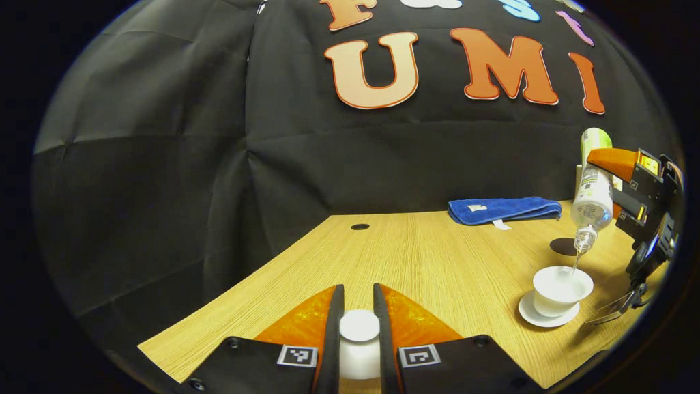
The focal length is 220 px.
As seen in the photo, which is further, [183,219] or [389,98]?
[389,98]

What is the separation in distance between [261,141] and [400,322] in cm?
73.0

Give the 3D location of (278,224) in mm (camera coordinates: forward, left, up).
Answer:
(760, 263, -116)

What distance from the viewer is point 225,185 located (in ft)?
1.889

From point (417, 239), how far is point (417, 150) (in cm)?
31.8

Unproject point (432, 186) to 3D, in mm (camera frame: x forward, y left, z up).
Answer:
(668, -265, 37)

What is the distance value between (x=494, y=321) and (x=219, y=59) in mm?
957

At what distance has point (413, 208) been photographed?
2.328ft

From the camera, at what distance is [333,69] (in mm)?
616

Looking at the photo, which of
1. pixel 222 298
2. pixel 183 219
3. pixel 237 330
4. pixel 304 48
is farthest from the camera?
pixel 304 48

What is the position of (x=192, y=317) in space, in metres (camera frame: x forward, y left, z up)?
(0.208, 0.233, -0.200)

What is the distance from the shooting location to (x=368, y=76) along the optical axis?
60.2 centimetres

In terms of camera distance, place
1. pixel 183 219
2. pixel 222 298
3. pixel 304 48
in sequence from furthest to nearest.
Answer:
pixel 304 48 → pixel 183 219 → pixel 222 298

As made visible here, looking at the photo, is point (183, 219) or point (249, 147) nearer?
point (183, 219)

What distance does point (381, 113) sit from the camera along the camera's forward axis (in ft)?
2.078

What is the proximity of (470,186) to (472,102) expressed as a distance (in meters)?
0.307

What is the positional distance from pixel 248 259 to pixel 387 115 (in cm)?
69.3

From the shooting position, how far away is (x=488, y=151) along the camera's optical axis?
0.566 metres

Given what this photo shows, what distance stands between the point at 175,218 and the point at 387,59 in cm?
80.7

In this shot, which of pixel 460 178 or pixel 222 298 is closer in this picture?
pixel 222 298

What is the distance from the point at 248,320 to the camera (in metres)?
0.226

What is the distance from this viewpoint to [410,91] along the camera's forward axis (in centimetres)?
58.6

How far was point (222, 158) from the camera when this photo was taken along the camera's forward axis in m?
0.563
